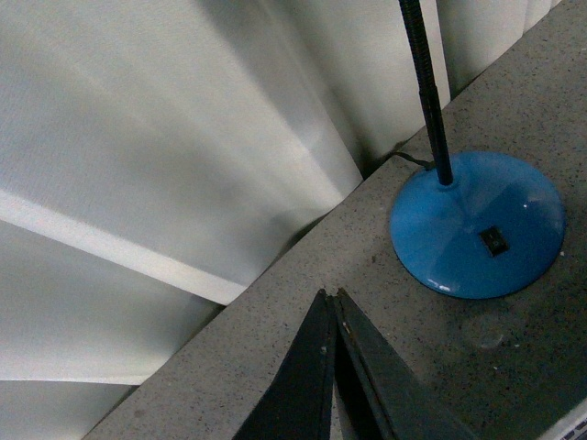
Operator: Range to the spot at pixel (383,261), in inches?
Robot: 14 in
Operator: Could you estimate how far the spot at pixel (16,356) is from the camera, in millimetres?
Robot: 302 mm
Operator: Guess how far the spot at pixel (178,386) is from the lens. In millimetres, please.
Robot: 399 mm
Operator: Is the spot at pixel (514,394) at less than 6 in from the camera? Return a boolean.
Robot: false
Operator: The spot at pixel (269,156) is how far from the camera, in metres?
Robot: 0.32 m
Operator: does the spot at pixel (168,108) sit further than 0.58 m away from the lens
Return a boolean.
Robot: false
